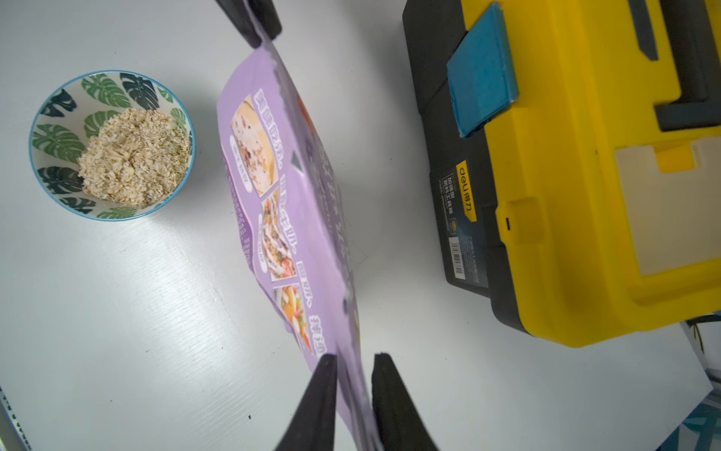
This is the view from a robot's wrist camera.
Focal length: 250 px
**Question:** What two moves in the plane at right angles to the fingers would put the TCP in line with the yellow-and-black toolbox located at column 586, row 155? I need it in mm.
**Answer:** right 127mm, up 56mm

**Question:** How far is it from the fingertips to the breakfast bowl located at column 58, row 116? I need it in mm.
**Answer:** 311mm

**Question:** What's the camera's distance to the yellow-and-black toolbox located at column 586, row 155? I need it in mm.
**Answer:** 139mm

